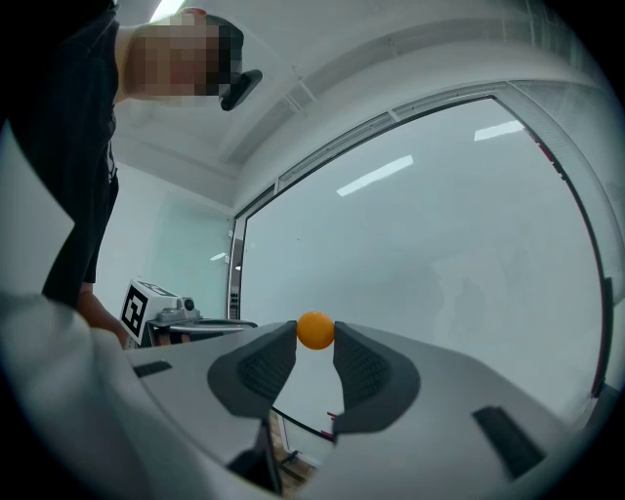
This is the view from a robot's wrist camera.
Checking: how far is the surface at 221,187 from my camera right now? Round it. About 198 centimeters from the camera.
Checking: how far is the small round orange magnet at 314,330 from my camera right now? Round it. About 10 centimeters from the camera.
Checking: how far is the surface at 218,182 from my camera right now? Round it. About 195 centimeters from the camera.
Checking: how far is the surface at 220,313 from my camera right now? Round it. About 150 centimeters from the camera.
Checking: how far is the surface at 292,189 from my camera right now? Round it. About 59 centimeters from the camera.
